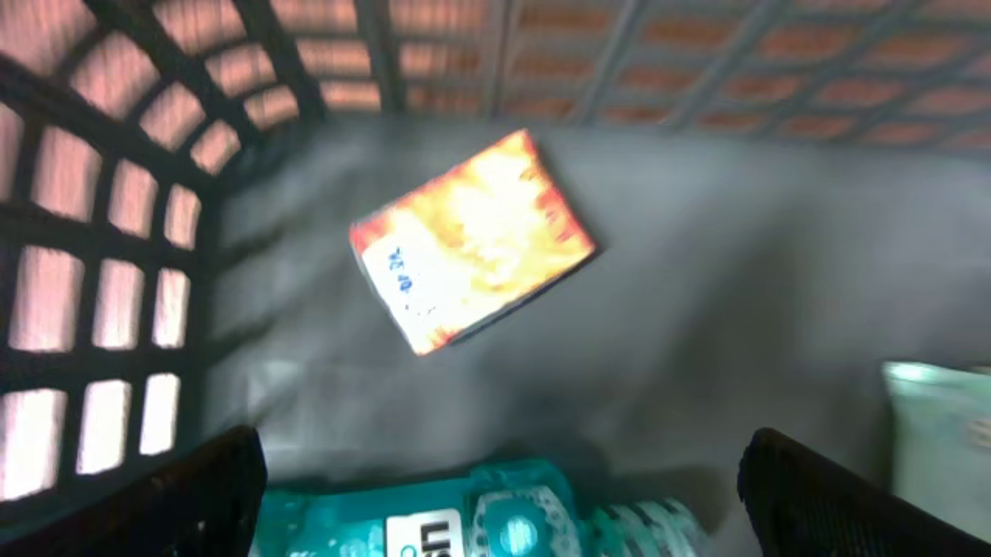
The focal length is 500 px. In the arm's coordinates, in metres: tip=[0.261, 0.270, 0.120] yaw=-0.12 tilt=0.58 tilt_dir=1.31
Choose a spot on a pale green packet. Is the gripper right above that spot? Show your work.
Pale green packet: at (940, 395)
Spot straight below the gripper: (470, 393)
Gap right in the image: about 0.178 m
Gap up in the image: about 0.002 m
Image right, in the arm's axes = (cos(yaw), sin(yaw)) = (cos(-0.12), sin(-0.12)) = (0.993, -0.120)
Image up, in the arm's axes = (-sin(yaw), cos(yaw)) = (0.120, 0.993)
Move = gap right * image right + gap up * image up = 0.178 * (0.993, -0.120) + 0.002 * (0.120, 0.993) = (0.177, -0.019) m
Target = tip + move = (0.261, 0.270) + (0.177, -0.019) = (0.438, 0.251) m
Distance to move = sqrt(0.177^2 + (-0.019)^2) = 0.178 m
Lined up (within 0.02 m)? 0.178 >= 0.02, so no
